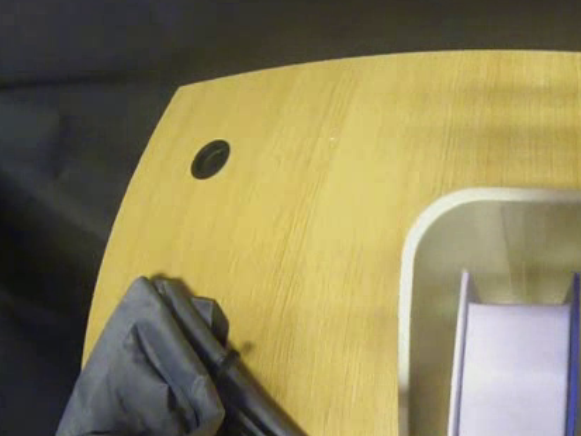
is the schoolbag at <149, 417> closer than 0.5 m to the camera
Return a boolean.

true

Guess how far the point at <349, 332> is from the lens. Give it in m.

approximately 0.341 m

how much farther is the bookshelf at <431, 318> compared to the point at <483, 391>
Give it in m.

approximately 0.062 m

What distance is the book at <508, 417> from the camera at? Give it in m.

approximately 0.103 m

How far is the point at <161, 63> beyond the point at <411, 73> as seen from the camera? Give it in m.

approximately 0.123 m

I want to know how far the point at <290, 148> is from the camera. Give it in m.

approximately 0.464 m

